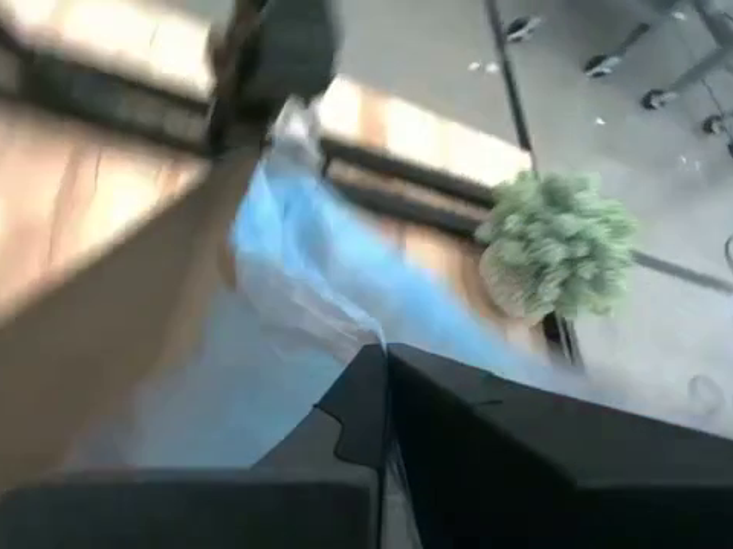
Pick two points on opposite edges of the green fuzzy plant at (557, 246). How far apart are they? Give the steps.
Real size ≈ 13.3 cm
Edges: (481, 241), (630, 251)
Size in the image = √((630 - 481)² + (251 - 241)²) = 149 px
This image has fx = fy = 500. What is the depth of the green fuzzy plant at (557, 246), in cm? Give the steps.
Depth = focal length × real size / size in the image = 500 × 13.3 / 149 = 44.6 cm
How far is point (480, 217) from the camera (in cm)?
57.0
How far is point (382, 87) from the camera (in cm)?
192.1
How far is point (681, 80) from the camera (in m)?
2.776
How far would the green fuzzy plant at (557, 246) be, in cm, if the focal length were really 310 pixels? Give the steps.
Depth = focal length × real size / size in the image = 310 × 13.3 / 149 = 27.7 cm
